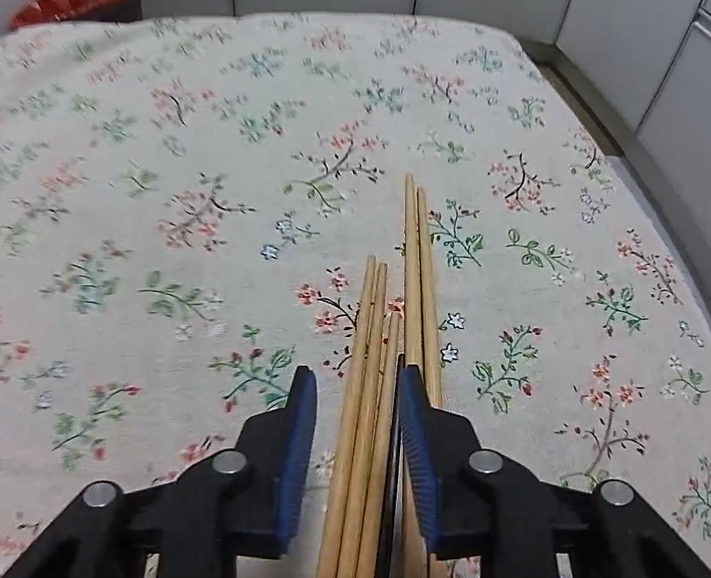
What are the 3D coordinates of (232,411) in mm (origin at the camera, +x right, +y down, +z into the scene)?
(-53, 53, 178)

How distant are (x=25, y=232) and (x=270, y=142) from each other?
0.17 metres

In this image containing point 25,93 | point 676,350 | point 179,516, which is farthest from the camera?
point 25,93

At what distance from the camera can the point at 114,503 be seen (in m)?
0.06

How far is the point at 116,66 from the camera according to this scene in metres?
0.30

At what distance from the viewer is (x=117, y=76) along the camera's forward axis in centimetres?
29.7

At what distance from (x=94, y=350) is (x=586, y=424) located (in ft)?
0.79

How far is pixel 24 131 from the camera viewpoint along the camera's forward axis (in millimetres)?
259

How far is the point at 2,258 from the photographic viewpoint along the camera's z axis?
0.660 feet

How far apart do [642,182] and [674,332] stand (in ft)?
2.47

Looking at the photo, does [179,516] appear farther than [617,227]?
No

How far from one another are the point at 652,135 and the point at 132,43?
88.5 centimetres

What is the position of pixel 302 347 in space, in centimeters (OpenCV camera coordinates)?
(-2.4, 2.7, 19.6)

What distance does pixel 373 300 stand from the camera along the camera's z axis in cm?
21.1

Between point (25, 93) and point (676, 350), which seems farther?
point (25, 93)

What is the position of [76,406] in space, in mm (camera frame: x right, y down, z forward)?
(-132, 56, 168)

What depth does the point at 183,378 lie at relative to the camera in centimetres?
18.3

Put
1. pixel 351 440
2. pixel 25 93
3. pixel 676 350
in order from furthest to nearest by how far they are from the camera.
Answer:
pixel 25 93, pixel 676 350, pixel 351 440

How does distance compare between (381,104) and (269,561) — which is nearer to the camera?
(269,561)

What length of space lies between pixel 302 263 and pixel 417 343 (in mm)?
72

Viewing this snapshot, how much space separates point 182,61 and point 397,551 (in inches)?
14.78

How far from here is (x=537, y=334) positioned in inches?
8.19

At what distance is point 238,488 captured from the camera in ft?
0.24
